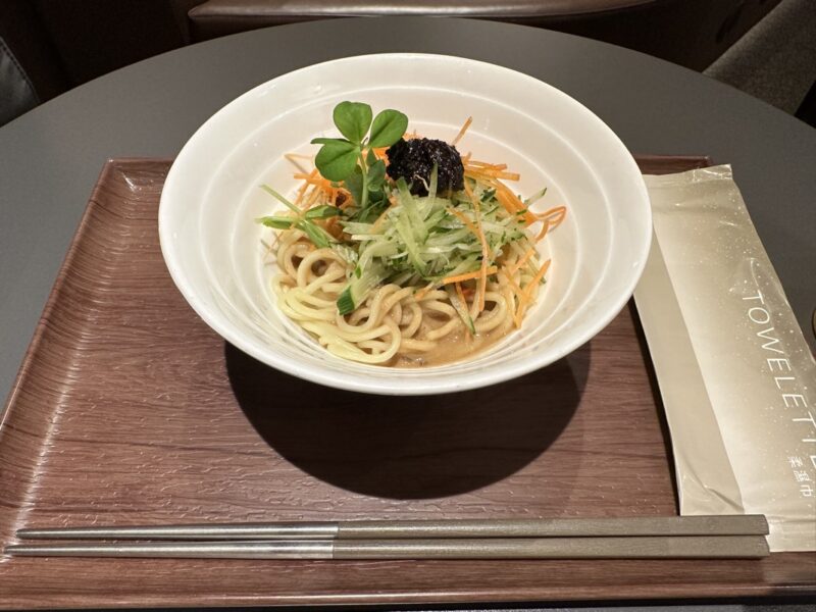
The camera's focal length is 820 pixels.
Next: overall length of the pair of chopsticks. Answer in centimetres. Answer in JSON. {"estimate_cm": 23.5}
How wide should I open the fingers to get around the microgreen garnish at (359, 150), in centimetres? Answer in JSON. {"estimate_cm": 3.8}
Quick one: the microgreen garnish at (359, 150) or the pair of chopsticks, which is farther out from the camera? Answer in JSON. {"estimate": "microgreen garnish"}
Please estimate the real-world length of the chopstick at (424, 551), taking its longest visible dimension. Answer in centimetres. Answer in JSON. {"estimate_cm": 23.4}
